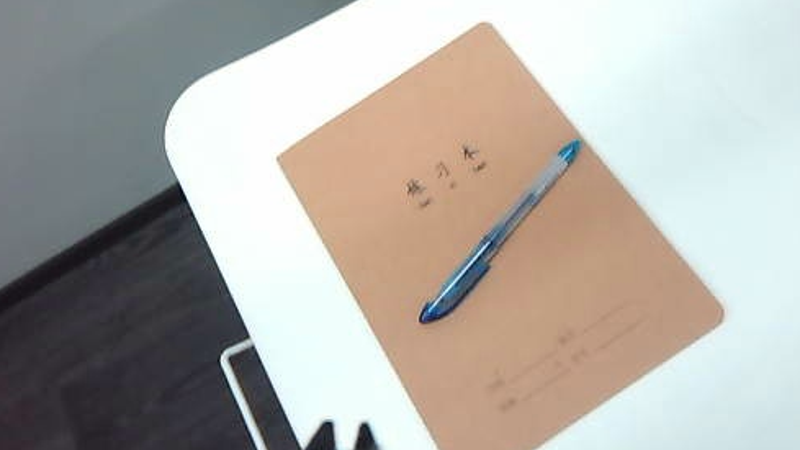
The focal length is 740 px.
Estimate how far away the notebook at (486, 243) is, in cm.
48.5
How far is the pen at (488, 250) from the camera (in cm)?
46.9
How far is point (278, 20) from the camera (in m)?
1.08
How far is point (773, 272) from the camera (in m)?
0.43
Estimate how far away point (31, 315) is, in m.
1.33
